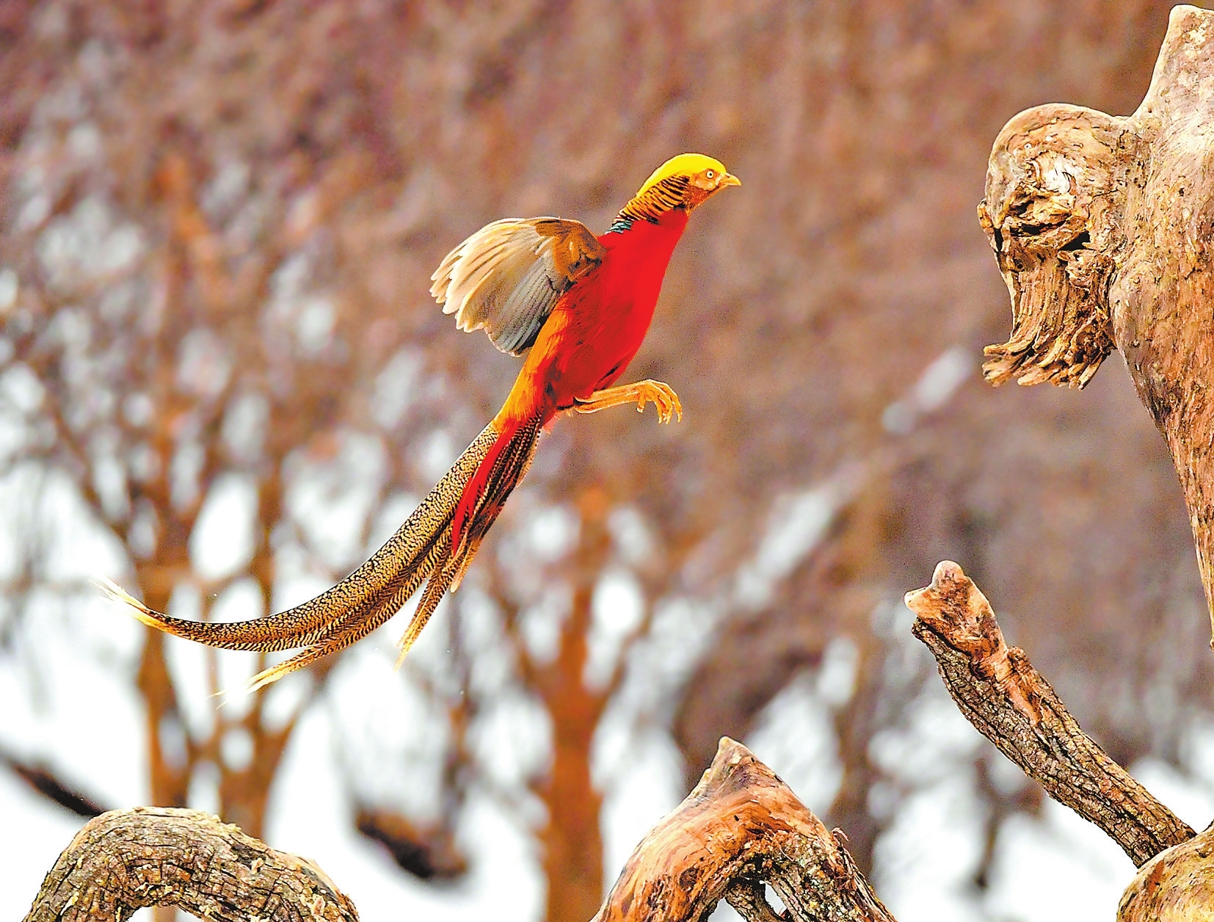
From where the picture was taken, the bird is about 8 ft away.
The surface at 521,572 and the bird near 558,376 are 3 ft apart.
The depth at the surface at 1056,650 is 11 ft.
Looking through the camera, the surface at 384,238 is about 11 ft away.
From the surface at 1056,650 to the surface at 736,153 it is 3 ft.
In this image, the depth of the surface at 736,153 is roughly 11 ft.
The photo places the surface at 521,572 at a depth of 11 ft.
